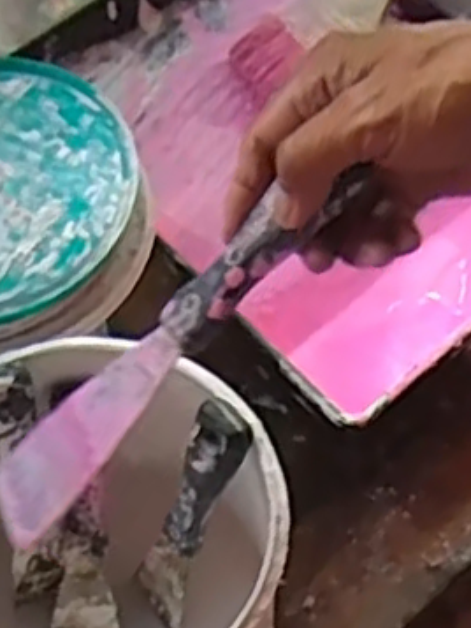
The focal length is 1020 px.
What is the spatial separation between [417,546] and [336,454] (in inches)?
3.17

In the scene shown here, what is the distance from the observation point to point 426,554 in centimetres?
63.3

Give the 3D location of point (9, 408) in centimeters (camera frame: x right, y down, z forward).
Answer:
(-10.7, 4.5, 48.6)

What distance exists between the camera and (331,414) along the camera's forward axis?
0.598m

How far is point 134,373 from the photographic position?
0.411m

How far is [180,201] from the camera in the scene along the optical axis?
72.8cm

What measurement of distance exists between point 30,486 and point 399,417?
321 mm

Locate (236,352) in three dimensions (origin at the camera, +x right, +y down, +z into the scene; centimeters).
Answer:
(0.1, 2.7, 69.1)

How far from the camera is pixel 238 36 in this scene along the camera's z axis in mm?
789

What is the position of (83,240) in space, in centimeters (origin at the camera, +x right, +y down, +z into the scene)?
(-7.6, -3.5, 52.4)

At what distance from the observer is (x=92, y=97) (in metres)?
0.578

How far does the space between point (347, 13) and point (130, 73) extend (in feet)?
0.526

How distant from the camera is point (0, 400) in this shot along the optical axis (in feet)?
1.585

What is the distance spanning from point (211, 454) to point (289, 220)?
14.2 centimetres

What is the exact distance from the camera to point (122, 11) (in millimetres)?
787

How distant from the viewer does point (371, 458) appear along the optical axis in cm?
66.8

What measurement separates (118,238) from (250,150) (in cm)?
15.3
